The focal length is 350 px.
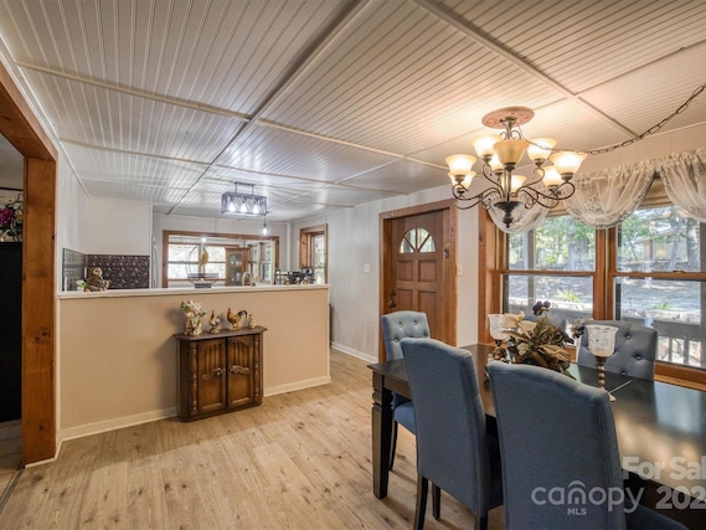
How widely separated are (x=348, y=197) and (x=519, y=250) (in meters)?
2.19

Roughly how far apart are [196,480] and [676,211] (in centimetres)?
360

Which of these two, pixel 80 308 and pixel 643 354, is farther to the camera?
pixel 80 308

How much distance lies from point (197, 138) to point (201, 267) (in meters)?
3.92

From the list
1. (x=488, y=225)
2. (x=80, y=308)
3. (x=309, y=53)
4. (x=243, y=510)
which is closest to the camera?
(x=309, y=53)

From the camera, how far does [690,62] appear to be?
4.95ft

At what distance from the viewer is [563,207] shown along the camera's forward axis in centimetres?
292

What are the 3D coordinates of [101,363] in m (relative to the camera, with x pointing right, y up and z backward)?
(-2.04, -0.79, -2.85)

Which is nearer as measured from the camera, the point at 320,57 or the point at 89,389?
the point at 320,57

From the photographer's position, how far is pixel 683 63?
59.7 inches

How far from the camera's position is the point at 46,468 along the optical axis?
228cm

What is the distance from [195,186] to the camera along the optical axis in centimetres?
395

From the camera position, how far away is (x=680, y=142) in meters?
2.24

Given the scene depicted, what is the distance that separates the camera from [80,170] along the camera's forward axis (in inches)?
132

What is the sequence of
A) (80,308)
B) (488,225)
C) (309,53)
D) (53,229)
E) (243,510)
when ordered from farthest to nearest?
(488,225), (80,308), (53,229), (243,510), (309,53)

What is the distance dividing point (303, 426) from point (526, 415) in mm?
2185

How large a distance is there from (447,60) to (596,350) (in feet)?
4.86

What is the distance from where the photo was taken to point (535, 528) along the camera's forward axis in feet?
3.90

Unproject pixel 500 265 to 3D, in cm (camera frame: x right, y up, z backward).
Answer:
(146, 0, -347)

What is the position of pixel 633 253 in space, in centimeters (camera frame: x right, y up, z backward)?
(207, 8, -260)

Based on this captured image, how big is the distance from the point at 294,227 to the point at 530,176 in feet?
15.6

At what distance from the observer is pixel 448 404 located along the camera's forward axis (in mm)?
1494

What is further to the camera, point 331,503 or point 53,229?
point 53,229
